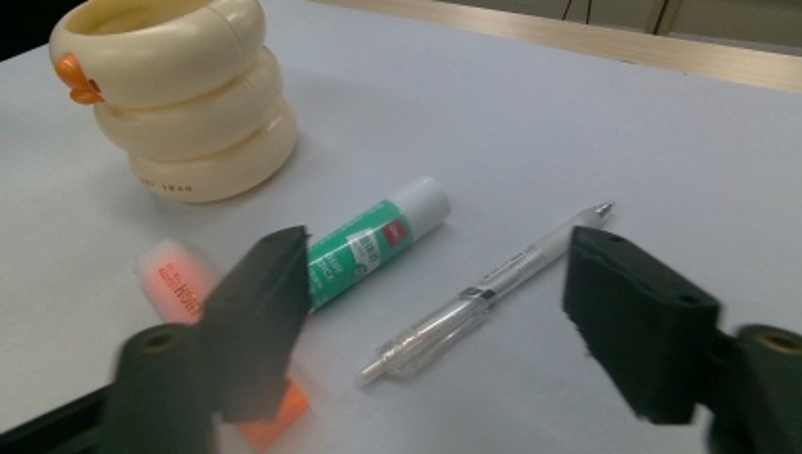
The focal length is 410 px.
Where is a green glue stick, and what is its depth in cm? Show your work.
Pixel: (394, 224)
Edges: (356, 219), (385, 261)
Apparent size = √((385 - 356)² + (261 - 219)²) = 51 px
True size ≈ 2.3 cm
Depth = focal length · true size / apparent size = 410 · 2.3 / 51 = 18.5 cm
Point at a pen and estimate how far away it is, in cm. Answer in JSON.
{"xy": [413, 349], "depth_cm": 16.9}
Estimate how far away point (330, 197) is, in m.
0.238
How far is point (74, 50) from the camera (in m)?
0.177
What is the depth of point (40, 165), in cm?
29.4
